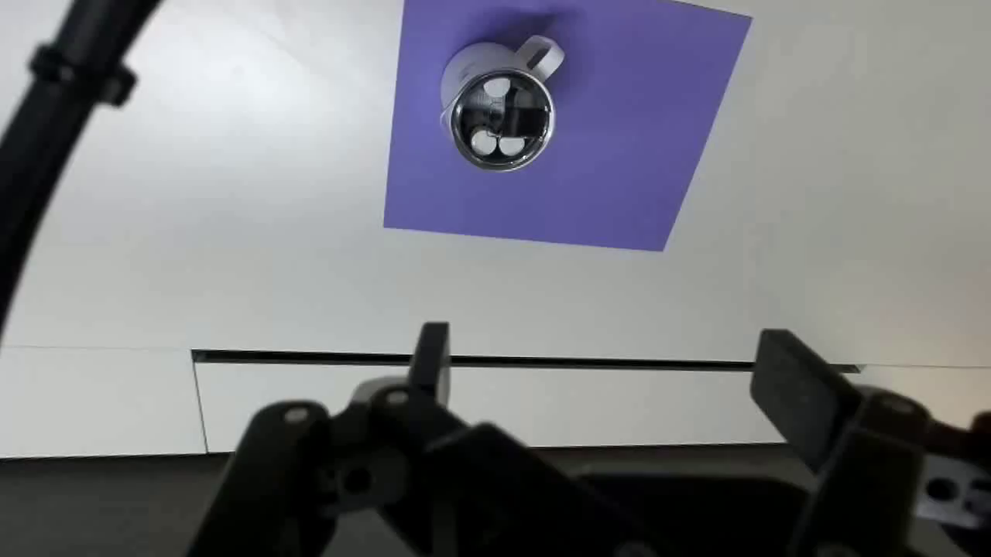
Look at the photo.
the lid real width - 0.082 meters.
